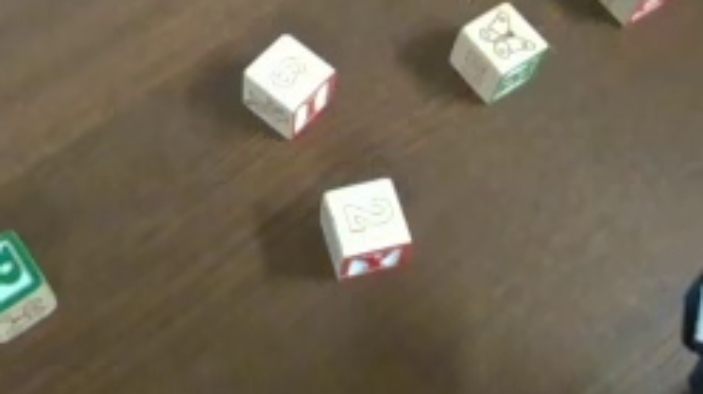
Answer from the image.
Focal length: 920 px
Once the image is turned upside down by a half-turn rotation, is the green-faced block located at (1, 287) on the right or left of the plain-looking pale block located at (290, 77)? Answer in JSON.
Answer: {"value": "right"}
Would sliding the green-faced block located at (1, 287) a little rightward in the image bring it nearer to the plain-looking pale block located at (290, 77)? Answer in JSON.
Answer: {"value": "yes"}
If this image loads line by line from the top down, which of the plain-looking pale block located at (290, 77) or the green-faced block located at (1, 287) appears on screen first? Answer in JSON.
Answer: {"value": "the plain-looking pale block"}
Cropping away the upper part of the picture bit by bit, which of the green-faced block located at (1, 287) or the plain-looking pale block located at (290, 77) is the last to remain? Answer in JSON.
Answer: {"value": "the green-faced block"}
